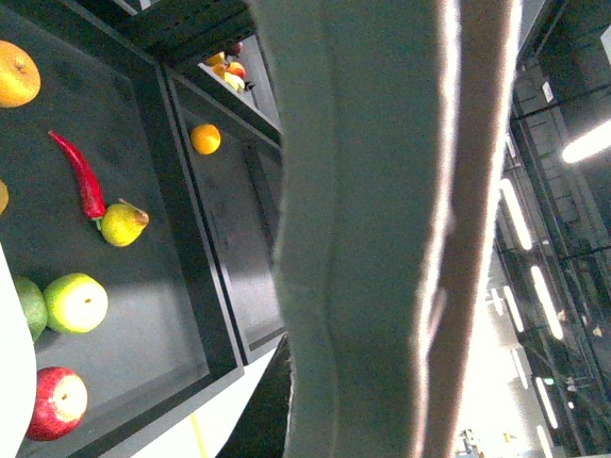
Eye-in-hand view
(1) If the rule is 'grab the red apple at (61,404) unless it is closer to the camera than the lemon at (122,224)', should the red apple be grabbed?
Solution: no
(2) Suppose the lemon slid a tiny bit right within the picture. Would its on-screen distance from the large orange at (1,69) grow?
Solution: yes
(3) From the camera's view, to catch the lemon before it topples sideways into the large orange at (1,69), put the support on its left or right side?
Solution: left
(4) If this photo were flipped upside down, would the lemon appear below the large orange at (1,69)?
Solution: no
(5) If the picture were mirrored top-to-bottom, would the lemon then sit nearer the top edge than the large orange at (1,69)?
Solution: yes
(6) Assuming identical actual sizes, which would cover fewer pixels: the red apple or the lemon?
Solution: the lemon
